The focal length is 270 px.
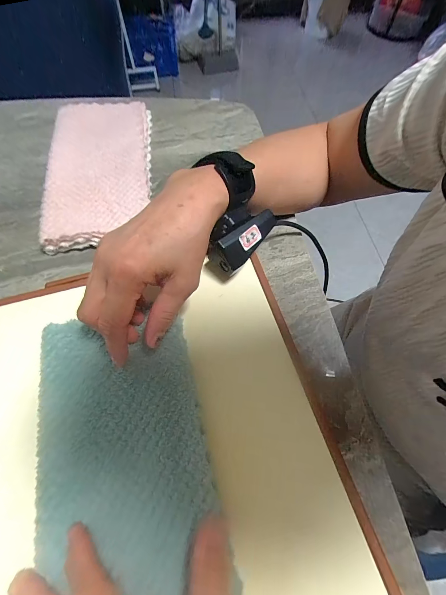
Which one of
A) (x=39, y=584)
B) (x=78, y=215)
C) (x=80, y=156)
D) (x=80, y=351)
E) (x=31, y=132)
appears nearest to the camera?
(x=39, y=584)

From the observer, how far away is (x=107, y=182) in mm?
322

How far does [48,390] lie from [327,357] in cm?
23.5

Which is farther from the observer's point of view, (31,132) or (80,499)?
(31,132)

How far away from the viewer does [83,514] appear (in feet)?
0.59

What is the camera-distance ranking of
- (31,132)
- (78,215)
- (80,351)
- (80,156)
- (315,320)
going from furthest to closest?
(31,132) → (80,156) → (78,215) → (315,320) → (80,351)

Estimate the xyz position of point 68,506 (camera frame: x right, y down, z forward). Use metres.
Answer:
(-0.102, 0.138, 0.181)

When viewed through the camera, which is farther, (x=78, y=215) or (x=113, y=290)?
(x=78, y=215)

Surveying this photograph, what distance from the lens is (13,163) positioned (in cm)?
36.3

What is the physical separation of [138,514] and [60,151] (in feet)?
1.25

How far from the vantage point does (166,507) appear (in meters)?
0.18

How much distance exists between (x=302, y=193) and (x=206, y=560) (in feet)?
1.00

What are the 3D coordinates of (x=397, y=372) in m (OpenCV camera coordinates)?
(0.182, 0.078, 0.287)

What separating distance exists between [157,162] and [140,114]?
7.9 centimetres

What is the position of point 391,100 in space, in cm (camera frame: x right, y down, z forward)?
(14.2, -16.6, 23.1)

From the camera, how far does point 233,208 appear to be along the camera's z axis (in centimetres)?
24.0

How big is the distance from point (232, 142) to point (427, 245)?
274mm

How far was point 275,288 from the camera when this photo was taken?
0.28 metres

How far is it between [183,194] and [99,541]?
23.6 cm

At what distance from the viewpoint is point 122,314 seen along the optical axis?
186 millimetres

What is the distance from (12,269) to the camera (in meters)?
0.29

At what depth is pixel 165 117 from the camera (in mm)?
391

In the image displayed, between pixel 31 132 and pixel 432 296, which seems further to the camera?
pixel 31 132
